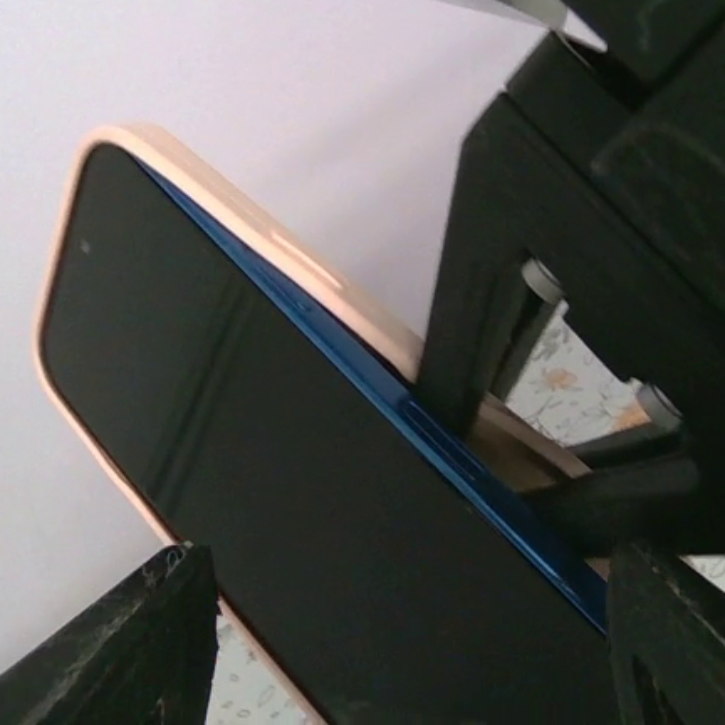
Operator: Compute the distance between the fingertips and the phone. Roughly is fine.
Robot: 30 millimeters
